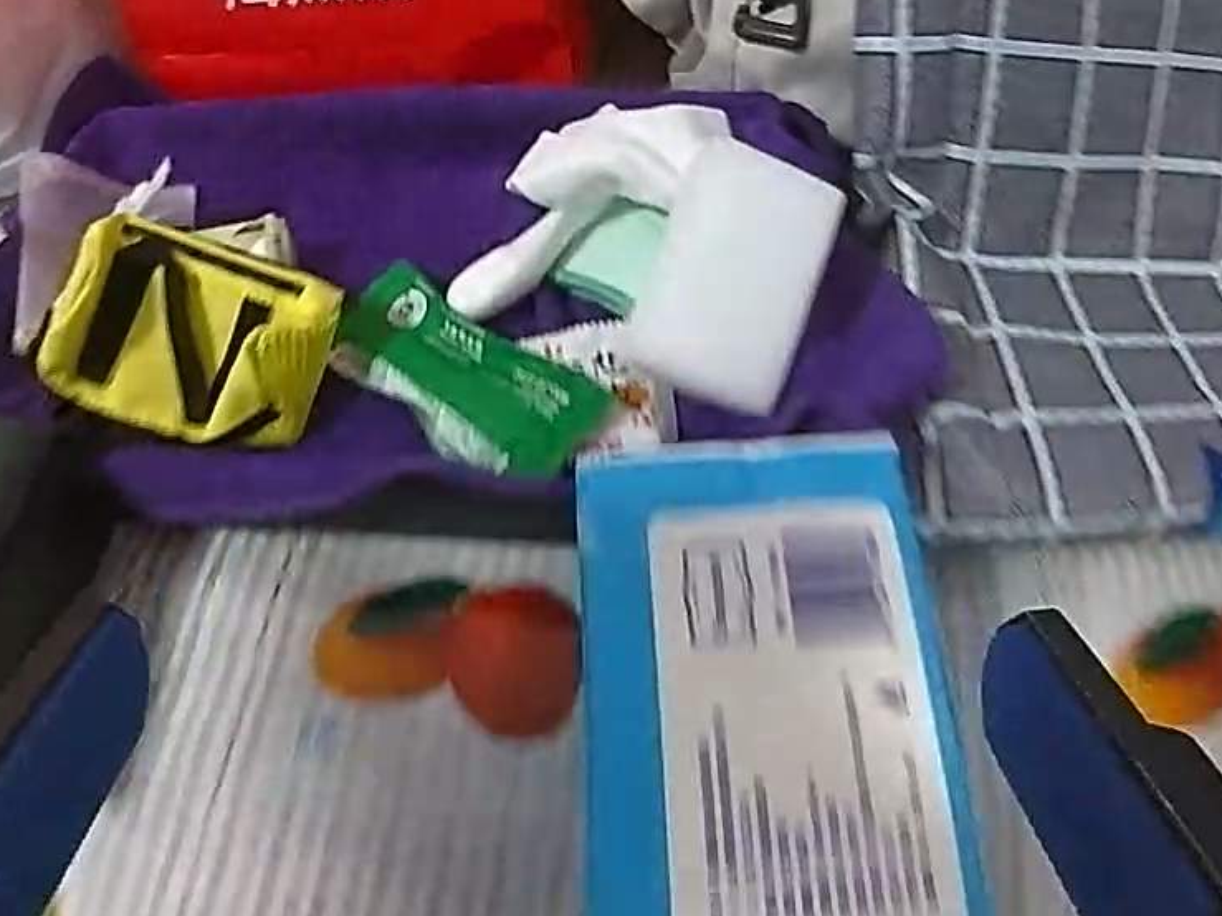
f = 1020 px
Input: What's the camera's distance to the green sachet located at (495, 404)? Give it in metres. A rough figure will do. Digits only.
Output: 0.34
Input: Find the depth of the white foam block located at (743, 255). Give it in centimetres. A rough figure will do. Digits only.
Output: 32
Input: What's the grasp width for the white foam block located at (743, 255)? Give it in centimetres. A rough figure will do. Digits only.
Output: 5
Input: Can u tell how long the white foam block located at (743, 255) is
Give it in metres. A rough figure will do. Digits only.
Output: 0.08
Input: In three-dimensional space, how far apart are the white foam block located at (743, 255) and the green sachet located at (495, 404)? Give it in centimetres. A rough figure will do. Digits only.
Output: 10
